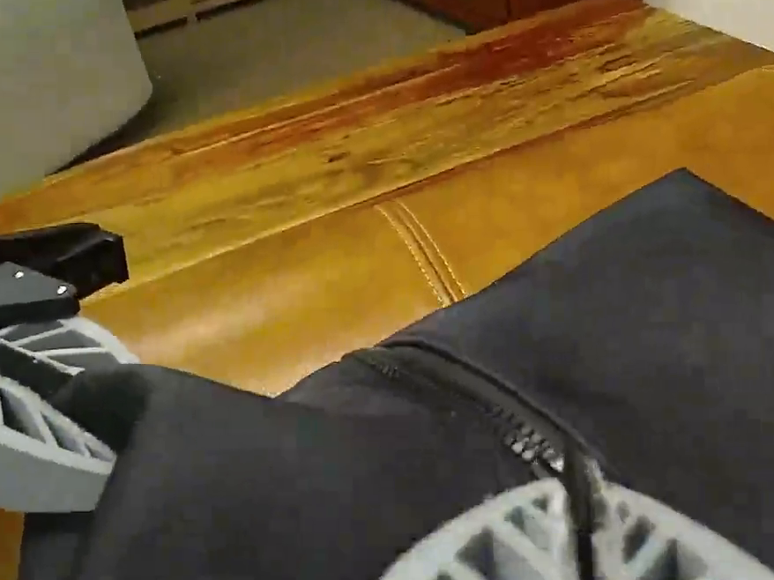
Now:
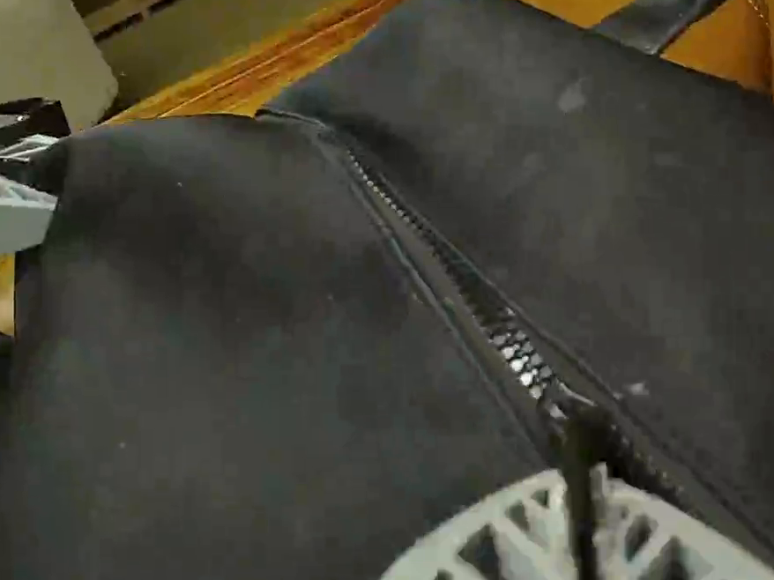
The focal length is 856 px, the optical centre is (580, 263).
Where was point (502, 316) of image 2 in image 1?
out of view
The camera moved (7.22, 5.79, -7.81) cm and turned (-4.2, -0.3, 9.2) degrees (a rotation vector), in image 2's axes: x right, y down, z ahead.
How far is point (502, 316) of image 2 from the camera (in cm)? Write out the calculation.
Same point in image 1: out of view, so can't triangulate
Estimated depth ≈ 16.2 cm
